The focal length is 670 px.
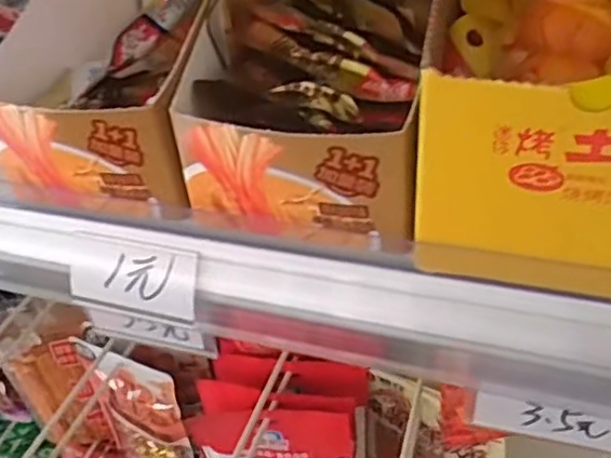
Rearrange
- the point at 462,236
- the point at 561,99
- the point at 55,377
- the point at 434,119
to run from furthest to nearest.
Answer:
the point at 55,377 > the point at 462,236 > the point at 434,119 > the point at 561,99

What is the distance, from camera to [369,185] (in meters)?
0.268

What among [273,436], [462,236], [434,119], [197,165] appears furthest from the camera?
[273,436]

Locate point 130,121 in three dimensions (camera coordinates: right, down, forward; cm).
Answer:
(-7.5, -4.6, 28.7)

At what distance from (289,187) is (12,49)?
0.548 ft

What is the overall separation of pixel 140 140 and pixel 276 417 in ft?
1.543

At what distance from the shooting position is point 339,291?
0.298 m

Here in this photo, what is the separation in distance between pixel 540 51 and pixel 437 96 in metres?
0.059

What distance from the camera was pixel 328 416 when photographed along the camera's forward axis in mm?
688

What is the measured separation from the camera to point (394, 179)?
264mm

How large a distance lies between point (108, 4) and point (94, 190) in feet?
0.473

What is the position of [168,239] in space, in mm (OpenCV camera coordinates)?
(-66, 5, 323)

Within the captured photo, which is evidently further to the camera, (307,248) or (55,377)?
(55,377)

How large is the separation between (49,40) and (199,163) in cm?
13.3

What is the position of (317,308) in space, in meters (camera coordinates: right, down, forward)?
(0.005, 0.036, 0.303)

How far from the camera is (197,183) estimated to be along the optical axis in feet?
0.994

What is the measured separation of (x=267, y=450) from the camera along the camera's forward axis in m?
0.729

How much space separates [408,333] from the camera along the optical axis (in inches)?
11.60

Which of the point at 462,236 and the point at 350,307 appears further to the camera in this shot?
the point at 350,307

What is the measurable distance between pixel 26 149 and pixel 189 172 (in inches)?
3.32

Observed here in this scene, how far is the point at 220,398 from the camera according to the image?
743mm

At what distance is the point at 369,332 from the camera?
0.300 m

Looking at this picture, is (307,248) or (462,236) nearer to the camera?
(462,236)
